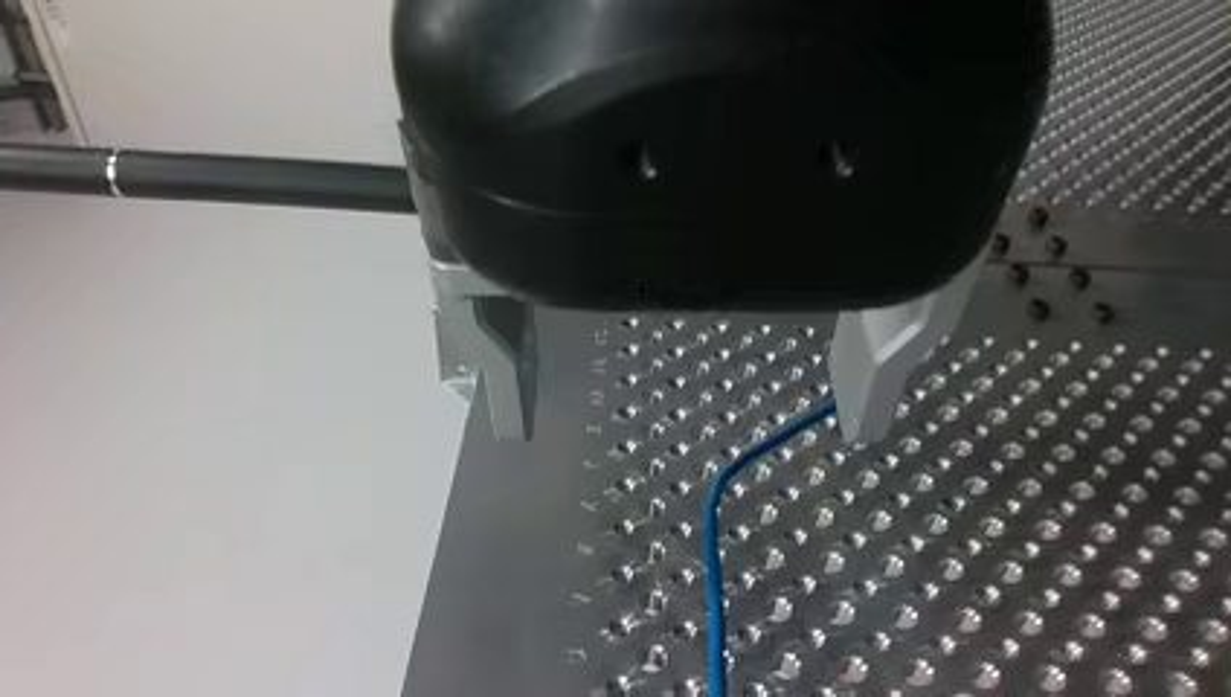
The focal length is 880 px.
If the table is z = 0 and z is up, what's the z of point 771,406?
About 0.0 cm.
